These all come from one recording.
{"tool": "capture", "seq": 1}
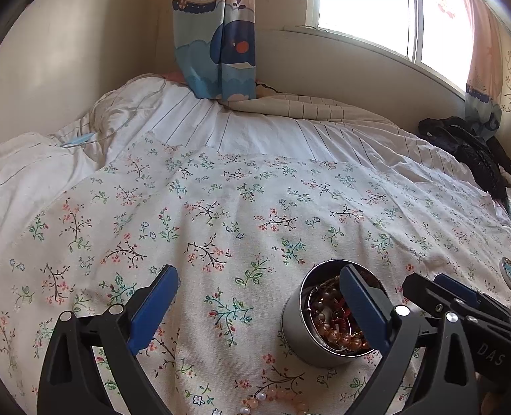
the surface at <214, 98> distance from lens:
71.9 cm.
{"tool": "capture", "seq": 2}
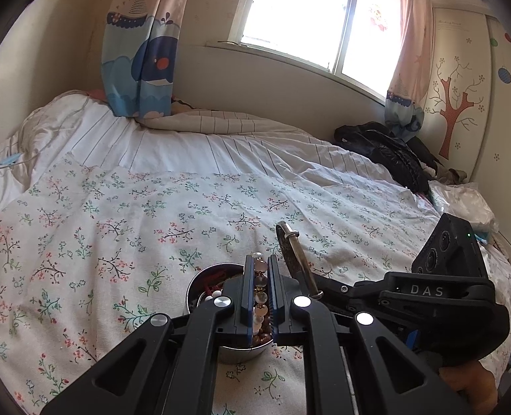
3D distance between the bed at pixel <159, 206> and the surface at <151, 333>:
30.0 cm.
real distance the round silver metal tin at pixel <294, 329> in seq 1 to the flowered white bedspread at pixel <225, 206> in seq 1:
19.7 cm.
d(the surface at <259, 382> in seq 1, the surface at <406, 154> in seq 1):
77.3 cm.
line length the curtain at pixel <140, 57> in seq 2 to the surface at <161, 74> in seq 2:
13.4 cm.
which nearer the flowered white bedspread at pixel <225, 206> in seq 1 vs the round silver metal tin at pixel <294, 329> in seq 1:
The round silver metal tin.
